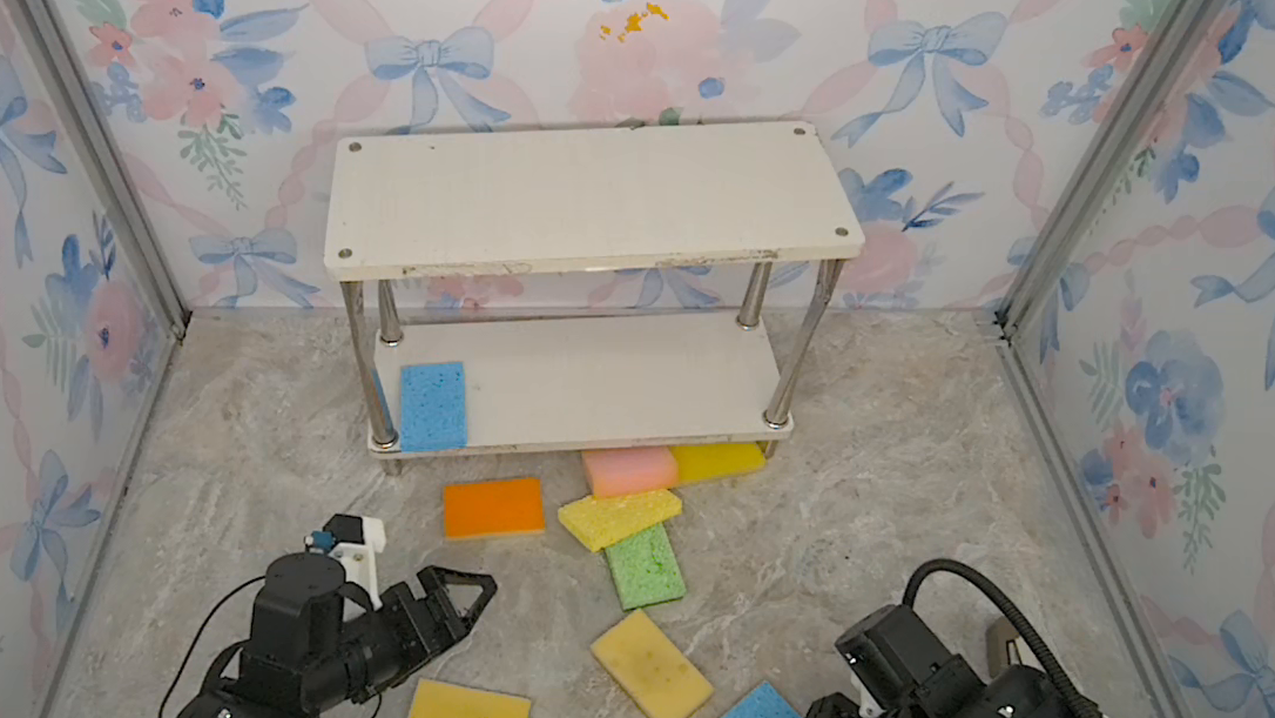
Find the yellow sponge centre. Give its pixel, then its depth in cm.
(649, 669), 89.3 cm
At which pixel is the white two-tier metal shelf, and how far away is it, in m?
(424, 199), 0.851 m
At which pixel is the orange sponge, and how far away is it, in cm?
(480, 508), 102.9 cm
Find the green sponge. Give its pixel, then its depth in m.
(645, 568), 0.967 m
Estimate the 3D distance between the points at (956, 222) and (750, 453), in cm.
42.5
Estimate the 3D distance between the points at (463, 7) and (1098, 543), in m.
0.964
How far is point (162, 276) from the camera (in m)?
1.194
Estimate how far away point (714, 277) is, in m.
1.230
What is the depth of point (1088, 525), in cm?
106.3
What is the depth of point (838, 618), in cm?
95.0
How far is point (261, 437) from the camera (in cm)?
110.0
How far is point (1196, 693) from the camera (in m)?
0.925
